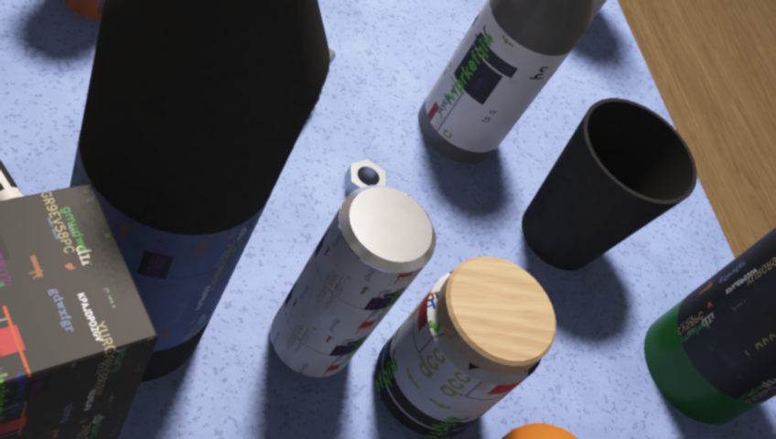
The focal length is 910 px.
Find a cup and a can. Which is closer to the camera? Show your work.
Cup: pixel (597, 201), depth ≈ 60.2 cm
Can: pixel (352, 279), depth ≈ 46.0 cm
Depths: 46.0 < 60.2
Closer: can
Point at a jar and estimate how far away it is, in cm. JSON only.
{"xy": [465, 347], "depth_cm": 47.9}
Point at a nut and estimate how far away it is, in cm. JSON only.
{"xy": [365, 173], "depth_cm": 64.6}
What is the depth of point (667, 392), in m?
0.641
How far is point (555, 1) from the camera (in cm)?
58.0
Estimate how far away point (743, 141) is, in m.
2.348
